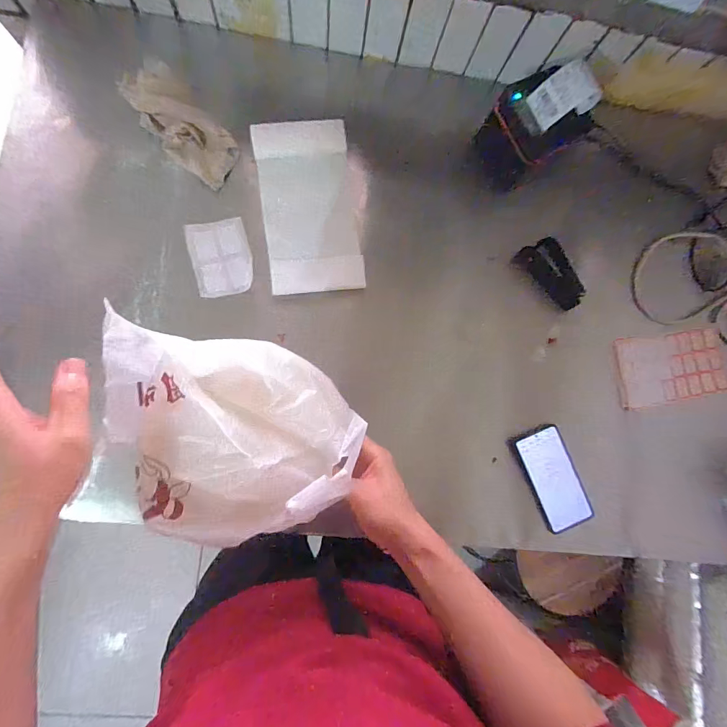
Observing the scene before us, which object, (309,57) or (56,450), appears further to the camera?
(309,57)

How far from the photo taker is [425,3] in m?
0.614

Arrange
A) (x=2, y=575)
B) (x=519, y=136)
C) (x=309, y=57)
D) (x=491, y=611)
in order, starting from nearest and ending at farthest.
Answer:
(x=2, y=575) < (x=491, y=611) < (x=519, y=136) < (x=309, y=57)

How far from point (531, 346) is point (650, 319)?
225 mm

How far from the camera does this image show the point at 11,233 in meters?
0.597

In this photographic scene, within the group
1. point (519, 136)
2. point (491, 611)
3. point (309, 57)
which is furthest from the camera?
point (309, 57)

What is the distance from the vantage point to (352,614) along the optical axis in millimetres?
391

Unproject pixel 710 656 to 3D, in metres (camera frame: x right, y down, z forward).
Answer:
(0.652, 0.550, 0.758)

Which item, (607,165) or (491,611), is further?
(607,165)

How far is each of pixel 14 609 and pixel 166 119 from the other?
0.645 m

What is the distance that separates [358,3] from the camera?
61.4cm

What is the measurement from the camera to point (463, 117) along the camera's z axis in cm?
72.3

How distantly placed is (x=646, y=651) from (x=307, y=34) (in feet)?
4.468

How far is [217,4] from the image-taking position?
2.057 feet

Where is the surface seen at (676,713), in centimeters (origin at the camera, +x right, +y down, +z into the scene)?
(61.7, 69.0, 79.5)

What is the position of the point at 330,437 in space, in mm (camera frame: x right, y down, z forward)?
(-31, 70, 382)

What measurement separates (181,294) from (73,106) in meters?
0.329

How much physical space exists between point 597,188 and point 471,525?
0.675m

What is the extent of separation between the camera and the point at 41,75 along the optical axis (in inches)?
24.30

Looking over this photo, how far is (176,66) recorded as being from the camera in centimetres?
68.9

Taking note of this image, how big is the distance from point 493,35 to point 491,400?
574 millimetres

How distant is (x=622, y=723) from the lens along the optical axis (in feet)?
2.816

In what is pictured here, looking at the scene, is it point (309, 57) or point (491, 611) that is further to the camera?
point (309, 57)
